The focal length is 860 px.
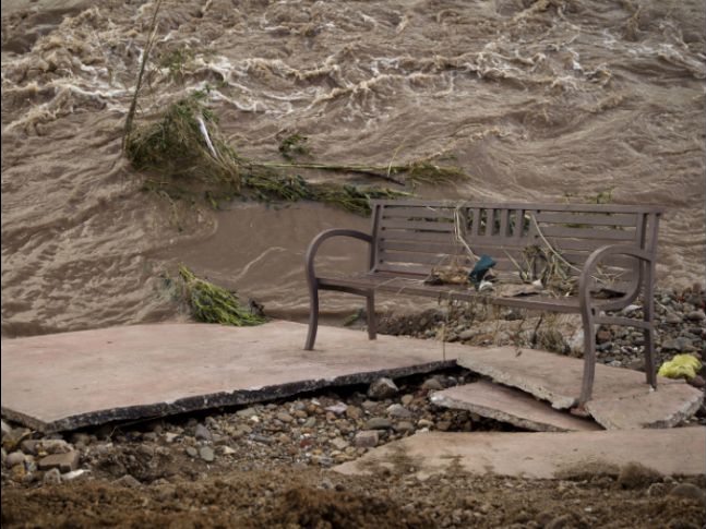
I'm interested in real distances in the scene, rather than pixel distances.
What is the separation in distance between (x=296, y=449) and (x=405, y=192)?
5.59 meters

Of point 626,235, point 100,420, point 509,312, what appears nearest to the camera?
point 100,420

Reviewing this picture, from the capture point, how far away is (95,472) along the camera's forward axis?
3.62 metres

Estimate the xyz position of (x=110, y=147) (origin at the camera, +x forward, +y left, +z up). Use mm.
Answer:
(9838, 2782, 1341)

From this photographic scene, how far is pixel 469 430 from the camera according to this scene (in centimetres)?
448

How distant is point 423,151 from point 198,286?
4318 millimetres

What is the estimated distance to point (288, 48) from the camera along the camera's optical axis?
534 inches

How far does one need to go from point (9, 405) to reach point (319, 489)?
1874mm

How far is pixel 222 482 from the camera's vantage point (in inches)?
127

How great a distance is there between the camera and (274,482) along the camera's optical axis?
3.34 meters

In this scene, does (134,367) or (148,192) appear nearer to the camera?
(134,367)

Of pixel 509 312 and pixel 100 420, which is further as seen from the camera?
pixel 509 312

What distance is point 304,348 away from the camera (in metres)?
5.67

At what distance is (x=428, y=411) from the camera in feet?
15.5

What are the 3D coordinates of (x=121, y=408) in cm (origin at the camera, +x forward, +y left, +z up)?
(400, 108, -67)

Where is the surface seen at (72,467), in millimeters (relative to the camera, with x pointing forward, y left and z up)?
(3604, 1180, -854)

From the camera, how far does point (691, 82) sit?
14090mm

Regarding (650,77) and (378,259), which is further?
(650,77)

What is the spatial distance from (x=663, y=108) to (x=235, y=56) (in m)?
6.65

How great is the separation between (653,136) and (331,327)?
7610 mm

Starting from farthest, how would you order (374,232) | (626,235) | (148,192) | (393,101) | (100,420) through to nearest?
1. (393,101)
2. (148,192)
3. (374,232)
4. (626,235)
5. (100,420)

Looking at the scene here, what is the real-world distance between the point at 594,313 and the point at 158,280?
4.51m

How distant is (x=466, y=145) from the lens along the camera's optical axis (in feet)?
35.5
